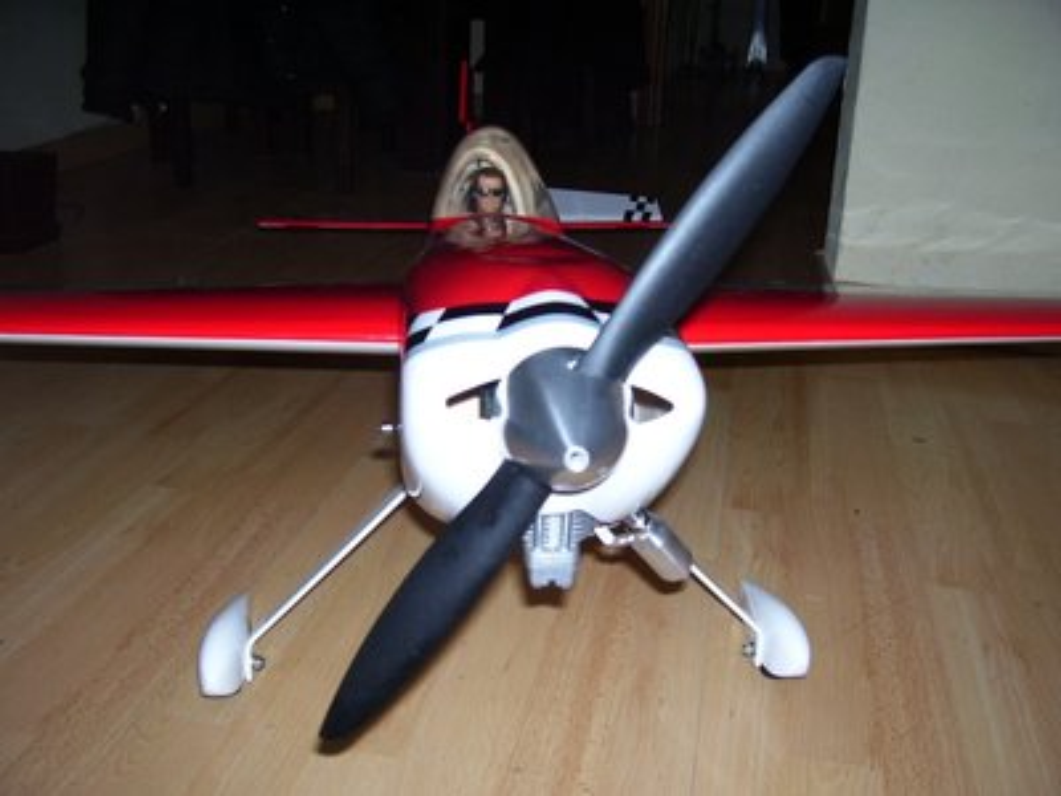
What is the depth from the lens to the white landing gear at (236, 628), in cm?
77.8
